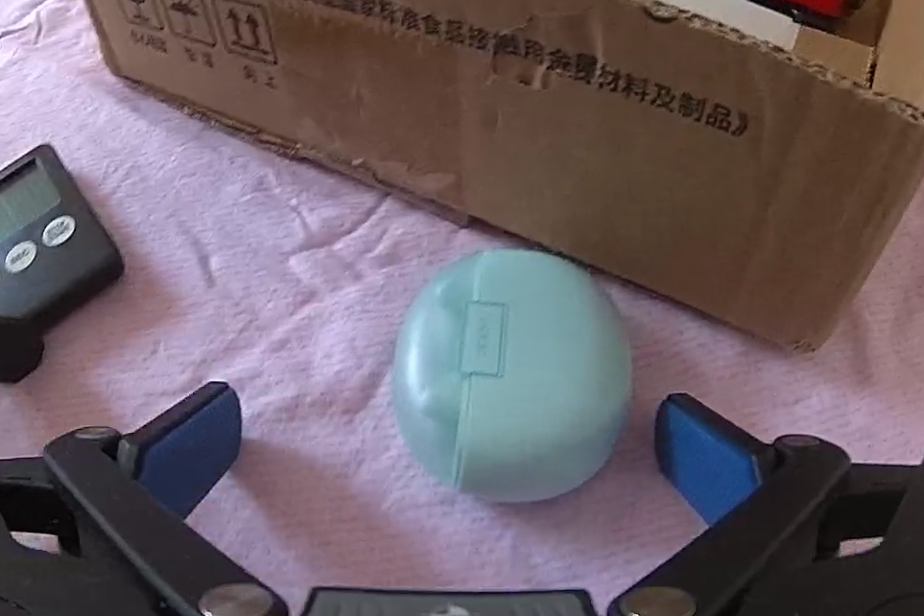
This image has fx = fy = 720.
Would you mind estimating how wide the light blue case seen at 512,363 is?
43 mm
